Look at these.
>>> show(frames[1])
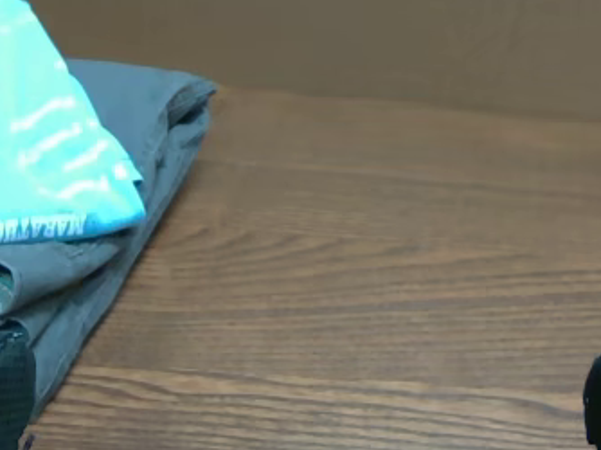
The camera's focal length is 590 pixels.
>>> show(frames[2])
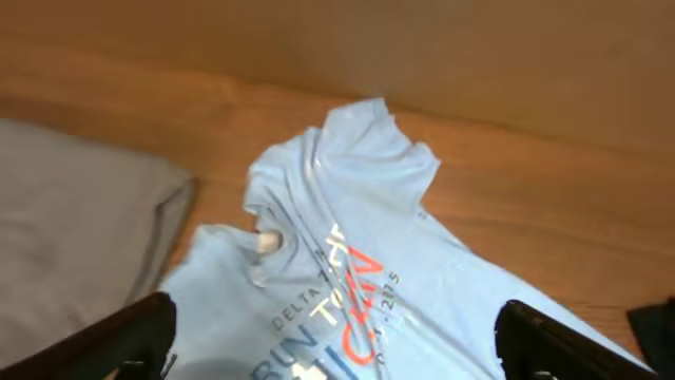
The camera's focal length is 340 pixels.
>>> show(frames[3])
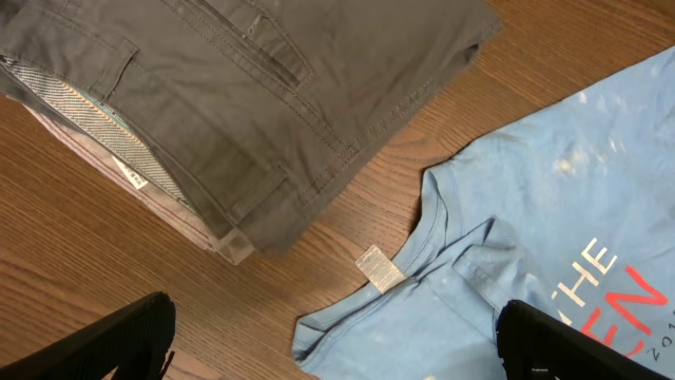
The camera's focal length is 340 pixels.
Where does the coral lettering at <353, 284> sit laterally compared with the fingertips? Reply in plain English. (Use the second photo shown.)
For the fingers to line up with the coral lettering at <353, 284>, the hand should shift 2 cm right.
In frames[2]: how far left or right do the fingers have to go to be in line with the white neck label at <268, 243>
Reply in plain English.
The horizontal offset in the image from the tool tip to the white neck label at <268, 243> is 9 cm left.
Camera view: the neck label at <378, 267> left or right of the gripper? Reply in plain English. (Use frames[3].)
To center on the neck label at <378, 267>, the arm must translate right.
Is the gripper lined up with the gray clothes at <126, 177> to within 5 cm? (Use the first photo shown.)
No.
